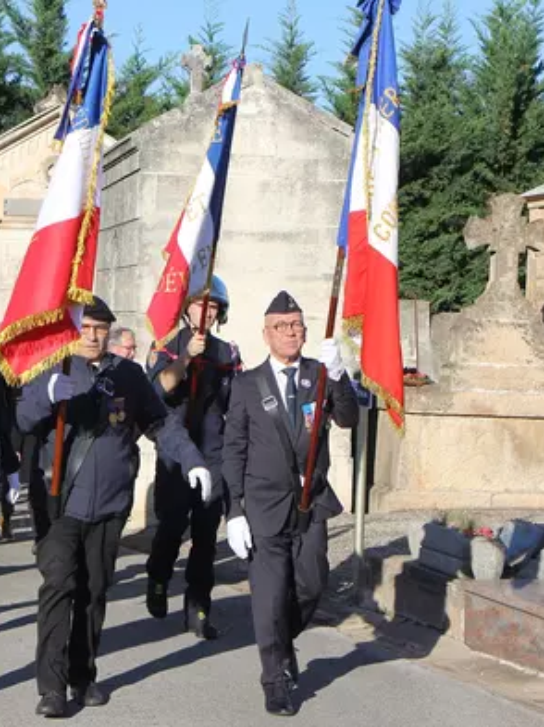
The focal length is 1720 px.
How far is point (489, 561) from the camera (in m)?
10.000
